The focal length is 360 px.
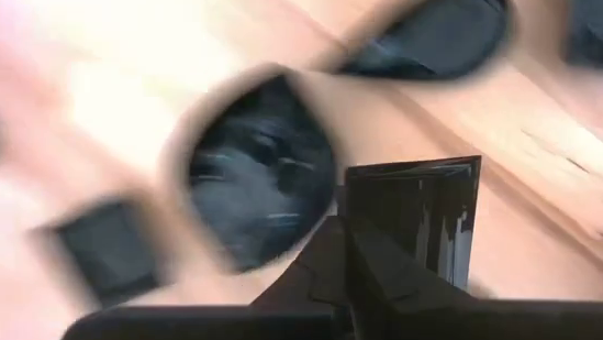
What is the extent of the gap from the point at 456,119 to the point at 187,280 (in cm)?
19.5

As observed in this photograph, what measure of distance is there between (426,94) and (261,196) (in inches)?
4.20

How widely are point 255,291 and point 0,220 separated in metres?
0.184

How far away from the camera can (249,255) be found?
0.654ft

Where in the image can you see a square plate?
(428, 225)

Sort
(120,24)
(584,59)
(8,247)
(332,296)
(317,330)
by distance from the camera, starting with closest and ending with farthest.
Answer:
(317,330)
(332,296)
(584,59)
(120,24)
(8,247)

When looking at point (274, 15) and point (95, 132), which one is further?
point (95, 132)

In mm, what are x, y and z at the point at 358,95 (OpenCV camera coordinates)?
(32, -42, 200)

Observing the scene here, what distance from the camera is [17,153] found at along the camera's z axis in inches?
9.36

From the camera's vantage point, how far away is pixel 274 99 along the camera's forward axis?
190 mm

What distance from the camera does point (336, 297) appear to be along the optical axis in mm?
60

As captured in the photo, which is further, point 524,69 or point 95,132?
point 95,132

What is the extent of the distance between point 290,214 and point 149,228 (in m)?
0.100

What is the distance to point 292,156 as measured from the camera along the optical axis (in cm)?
19.0

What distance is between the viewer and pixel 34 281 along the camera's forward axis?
25.5cm

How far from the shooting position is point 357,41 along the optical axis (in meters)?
0.195

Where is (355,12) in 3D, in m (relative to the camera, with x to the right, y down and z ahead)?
(0.029, -0.085, 0.192)

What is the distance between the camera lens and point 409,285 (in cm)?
6.4
